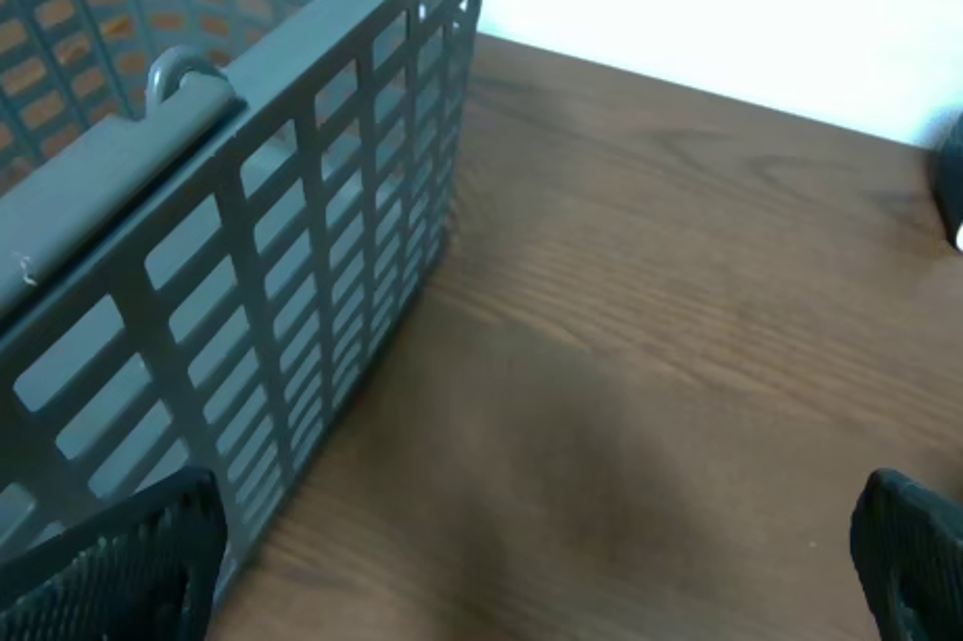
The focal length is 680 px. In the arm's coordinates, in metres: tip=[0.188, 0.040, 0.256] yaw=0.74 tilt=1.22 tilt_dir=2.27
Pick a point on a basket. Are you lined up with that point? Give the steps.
Basket: at (132, 335)
Spot straight below the gripper: below the picture
Gap right in the picture ≈ -0.089 m
Gap up in the picture ≈ 0.055 m
Picture right, in the arm's axes = (cos(yaw), sin(yaw)) = (cos(0.74), sin(0.74)) = (0.738, 0.674)
Picture up, in the arm's axes = (-sin(yaw), cos(yaw)) = (-0.674, 0.738)
Move = gap right × picture right + gap up × picture up = -0.089 × (0.738, 0.674) + 0.055 × (-0.674, 0.738) = (-0.103, -0.019) m
Goal = tip + move = (0.188, 0.040) + (-0.103, -0.019) = (0.085, 0.021) m
Length of the move = √((-0.103)² + (-0.019)²) = 0.105 m
Lined up (within 0.02 m)? 0.105 ≥ 0.02, so no
